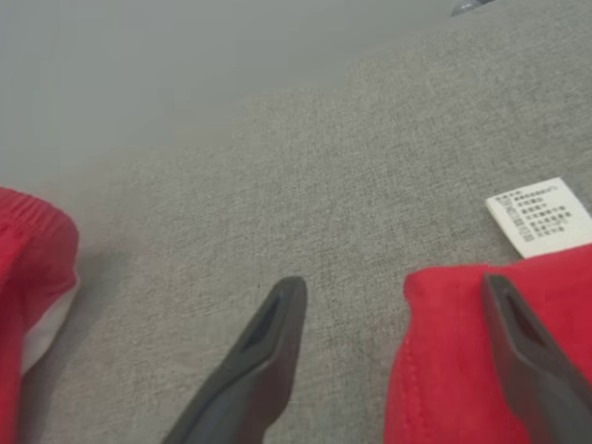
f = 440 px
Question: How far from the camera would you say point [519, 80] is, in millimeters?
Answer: 169 millimeters

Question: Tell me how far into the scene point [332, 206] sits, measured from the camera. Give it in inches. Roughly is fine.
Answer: 7 inches

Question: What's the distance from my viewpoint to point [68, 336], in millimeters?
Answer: 190 millimeters

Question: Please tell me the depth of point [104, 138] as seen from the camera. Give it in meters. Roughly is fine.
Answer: 0.64 meters

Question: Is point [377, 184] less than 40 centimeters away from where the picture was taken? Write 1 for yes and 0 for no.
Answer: 1

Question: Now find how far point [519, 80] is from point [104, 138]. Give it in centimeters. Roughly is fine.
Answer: 57 centimeters

